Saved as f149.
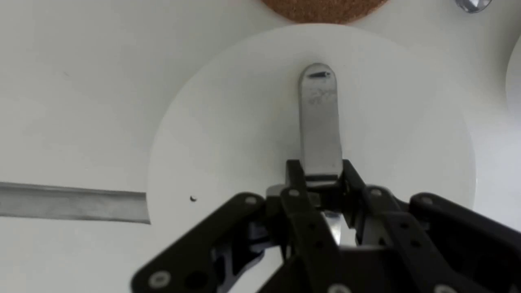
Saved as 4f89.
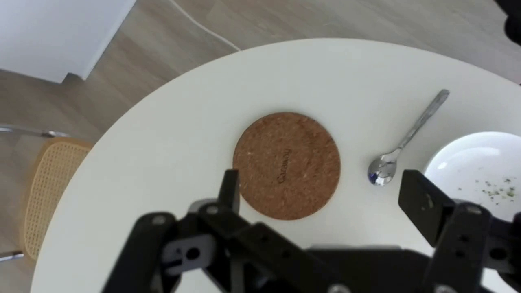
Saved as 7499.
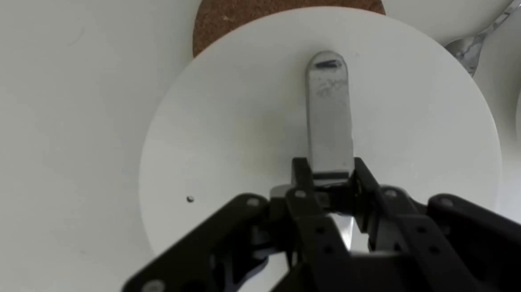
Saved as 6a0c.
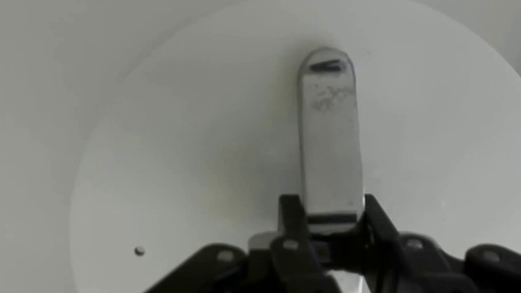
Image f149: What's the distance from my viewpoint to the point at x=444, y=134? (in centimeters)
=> 17.3
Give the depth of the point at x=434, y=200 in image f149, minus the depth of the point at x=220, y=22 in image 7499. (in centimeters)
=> -18.3
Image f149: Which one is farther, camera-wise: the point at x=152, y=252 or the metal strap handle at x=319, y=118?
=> point at x=152, y=252
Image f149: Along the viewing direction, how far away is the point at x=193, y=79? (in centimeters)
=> 16.8
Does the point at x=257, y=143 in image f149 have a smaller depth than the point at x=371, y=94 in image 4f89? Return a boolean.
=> True
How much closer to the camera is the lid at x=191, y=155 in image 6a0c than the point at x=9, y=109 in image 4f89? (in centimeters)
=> 131.9
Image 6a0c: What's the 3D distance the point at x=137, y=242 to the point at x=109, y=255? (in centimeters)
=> 1.3
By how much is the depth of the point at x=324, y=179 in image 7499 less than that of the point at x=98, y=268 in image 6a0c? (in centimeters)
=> 2.6
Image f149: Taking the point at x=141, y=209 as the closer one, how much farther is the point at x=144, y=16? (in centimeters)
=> 8.3
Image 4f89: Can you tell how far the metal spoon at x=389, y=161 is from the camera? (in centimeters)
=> 47.0
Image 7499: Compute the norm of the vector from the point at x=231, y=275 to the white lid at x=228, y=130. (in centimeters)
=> 8.7
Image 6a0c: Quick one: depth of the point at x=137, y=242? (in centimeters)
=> 17.9
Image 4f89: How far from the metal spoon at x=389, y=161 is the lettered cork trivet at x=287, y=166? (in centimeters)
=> 16.2
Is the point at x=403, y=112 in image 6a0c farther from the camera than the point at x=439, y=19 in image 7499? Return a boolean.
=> False
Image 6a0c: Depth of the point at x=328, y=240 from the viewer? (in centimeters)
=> 15.6
